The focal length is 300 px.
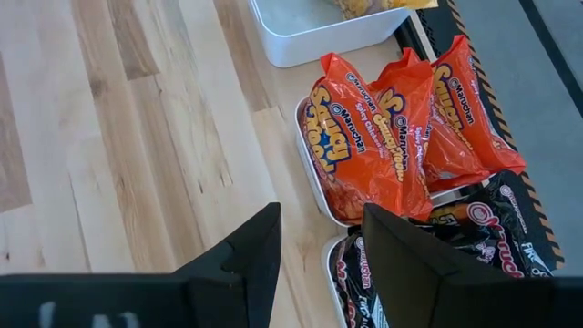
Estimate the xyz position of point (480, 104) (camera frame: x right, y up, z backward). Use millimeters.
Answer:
(178, 58, -278)

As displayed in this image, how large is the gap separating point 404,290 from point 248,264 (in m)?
0.040

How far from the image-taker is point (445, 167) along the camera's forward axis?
0.285 meters

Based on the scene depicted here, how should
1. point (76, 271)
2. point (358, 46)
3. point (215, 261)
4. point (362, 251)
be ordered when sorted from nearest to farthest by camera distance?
point (215, 261), point (362, 251), point (76, 271), point (358, 46)

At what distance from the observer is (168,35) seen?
1.243 feet

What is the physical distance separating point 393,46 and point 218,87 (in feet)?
0.803

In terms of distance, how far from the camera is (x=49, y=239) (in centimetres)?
32.1

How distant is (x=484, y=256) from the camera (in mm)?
277

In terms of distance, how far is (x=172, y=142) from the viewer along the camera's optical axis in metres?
0.355

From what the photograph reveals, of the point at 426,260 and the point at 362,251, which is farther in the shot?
the point at 362,251

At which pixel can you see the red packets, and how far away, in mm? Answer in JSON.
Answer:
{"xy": [383, 137], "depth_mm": 229}

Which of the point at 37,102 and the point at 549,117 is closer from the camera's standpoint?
the point at 37,102

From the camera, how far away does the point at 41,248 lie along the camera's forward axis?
0.319 metres

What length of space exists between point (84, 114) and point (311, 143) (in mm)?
281

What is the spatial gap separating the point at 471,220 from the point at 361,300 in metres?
0.141

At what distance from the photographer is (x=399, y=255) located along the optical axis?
0.074 metres

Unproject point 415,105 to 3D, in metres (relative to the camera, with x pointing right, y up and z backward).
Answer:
(0.104, 0.051, -0.251)

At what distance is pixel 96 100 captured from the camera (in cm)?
35.4
